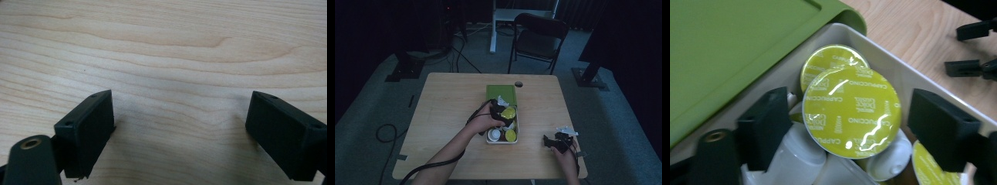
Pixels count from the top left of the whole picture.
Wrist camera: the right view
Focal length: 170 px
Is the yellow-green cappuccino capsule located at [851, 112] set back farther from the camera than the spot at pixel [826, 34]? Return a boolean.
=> False
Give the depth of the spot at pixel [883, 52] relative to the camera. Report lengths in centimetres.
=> About 11.2 centimetres.
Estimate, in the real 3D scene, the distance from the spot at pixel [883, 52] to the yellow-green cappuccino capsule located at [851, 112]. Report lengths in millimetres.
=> About 50 millimetres.
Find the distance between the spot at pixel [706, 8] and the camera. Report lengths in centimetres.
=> About 11.0 centimetres.
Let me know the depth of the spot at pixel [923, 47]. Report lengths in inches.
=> About 10.6 inches.
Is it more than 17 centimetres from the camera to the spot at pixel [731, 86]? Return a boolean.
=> False
